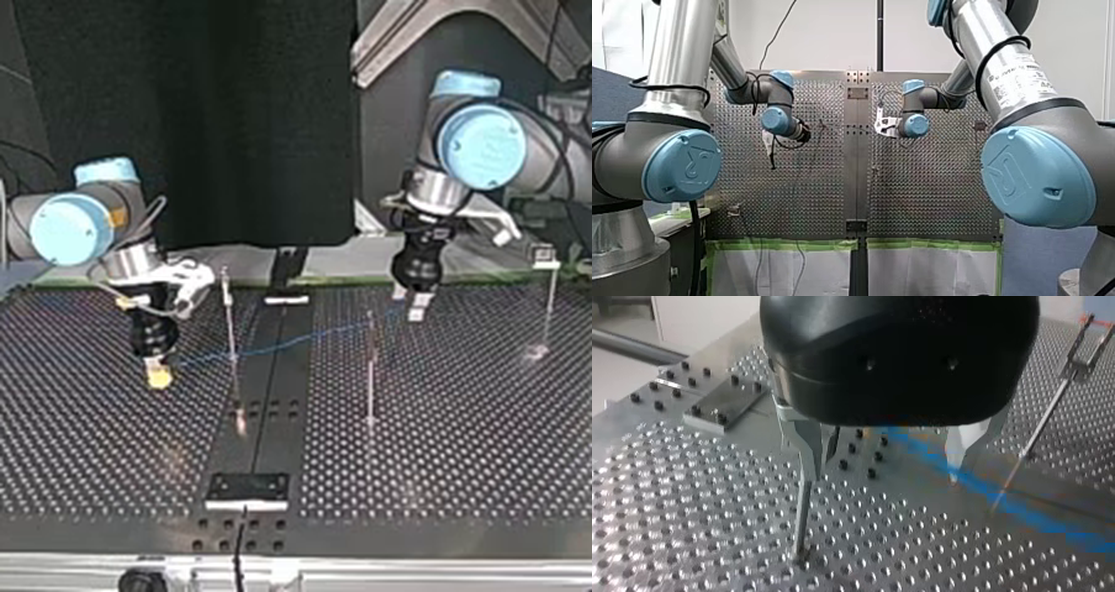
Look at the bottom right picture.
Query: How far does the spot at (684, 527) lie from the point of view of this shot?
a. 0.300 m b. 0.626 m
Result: a
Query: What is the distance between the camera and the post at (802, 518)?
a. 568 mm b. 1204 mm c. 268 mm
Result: c
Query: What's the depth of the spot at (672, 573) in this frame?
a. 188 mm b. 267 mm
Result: b
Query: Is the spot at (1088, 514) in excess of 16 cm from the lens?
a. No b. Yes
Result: b
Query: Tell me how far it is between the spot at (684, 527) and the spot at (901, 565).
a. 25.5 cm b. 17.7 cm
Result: b
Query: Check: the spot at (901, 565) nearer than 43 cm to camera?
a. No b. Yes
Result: b
